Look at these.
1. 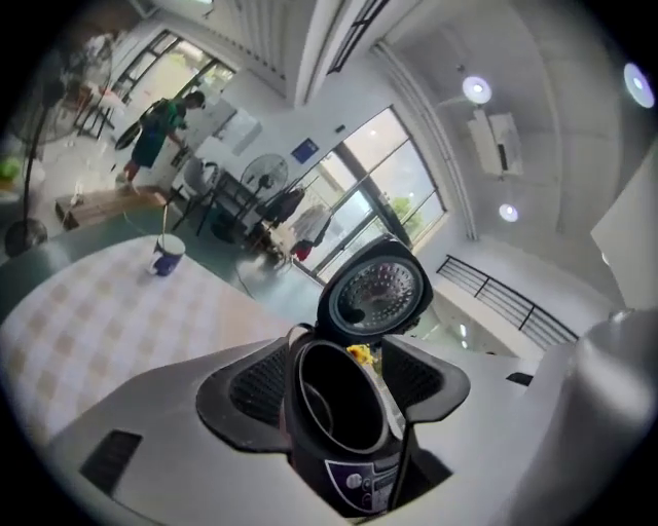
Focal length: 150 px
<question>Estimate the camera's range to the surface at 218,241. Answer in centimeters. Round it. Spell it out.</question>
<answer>One hundred eighty-three centimetres.</answer>
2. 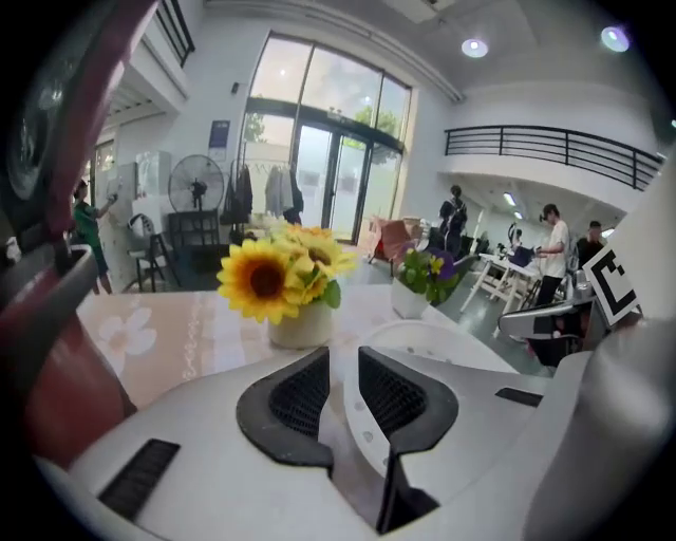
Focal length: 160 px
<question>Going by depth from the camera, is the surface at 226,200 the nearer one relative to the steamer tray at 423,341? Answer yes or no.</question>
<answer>No.</answer>
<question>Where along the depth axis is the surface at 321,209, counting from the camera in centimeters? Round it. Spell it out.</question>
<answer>Three hundred sixteen centimetres.</answer>
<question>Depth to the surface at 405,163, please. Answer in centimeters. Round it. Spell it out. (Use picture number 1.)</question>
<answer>Three hundred thirty-six centimetres.</answer>
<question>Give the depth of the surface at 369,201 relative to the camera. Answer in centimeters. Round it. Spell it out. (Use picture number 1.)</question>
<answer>Three hundred fifty-one centimetres.</answer>
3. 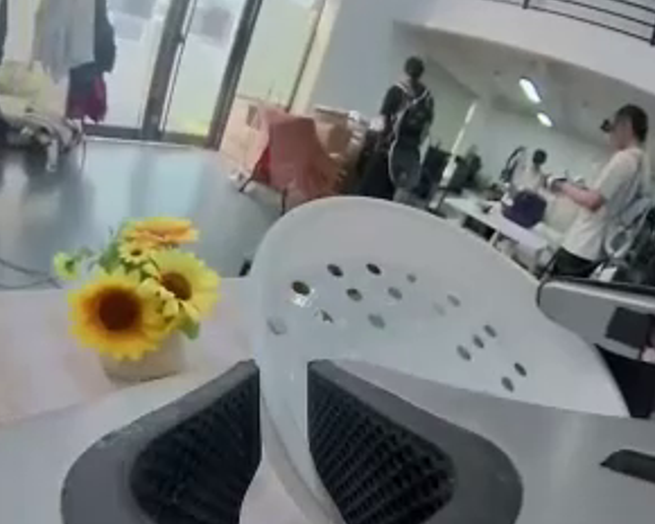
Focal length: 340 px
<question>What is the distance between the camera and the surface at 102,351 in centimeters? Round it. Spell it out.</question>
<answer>Twenty-eight centimetres.</answer>
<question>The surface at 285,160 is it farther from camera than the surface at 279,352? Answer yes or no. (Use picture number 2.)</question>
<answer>Yes.</answer>
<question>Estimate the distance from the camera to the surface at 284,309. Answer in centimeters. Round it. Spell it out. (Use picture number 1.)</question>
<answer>Two hundred one centimetres.</answer>
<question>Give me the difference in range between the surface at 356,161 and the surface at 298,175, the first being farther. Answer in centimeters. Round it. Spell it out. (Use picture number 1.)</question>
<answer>Forty centimetres.</answer>
